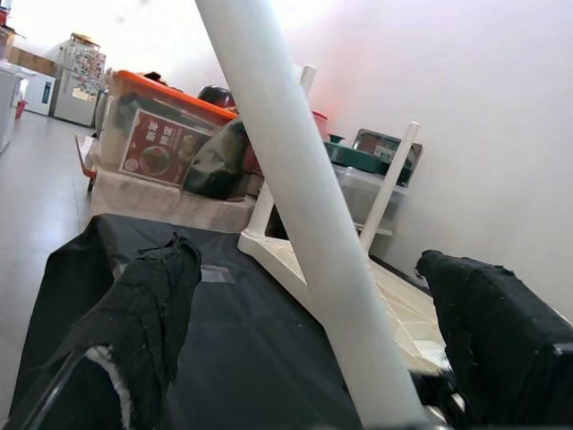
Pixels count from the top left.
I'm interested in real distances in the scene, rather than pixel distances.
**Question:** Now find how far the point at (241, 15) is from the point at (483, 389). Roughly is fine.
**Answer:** About 7 inches.

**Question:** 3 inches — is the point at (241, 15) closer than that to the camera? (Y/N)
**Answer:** N.

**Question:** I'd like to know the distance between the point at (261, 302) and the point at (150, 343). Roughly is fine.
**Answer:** About 20 inches.

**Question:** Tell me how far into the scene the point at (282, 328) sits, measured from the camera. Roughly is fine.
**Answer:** About 20 inches.

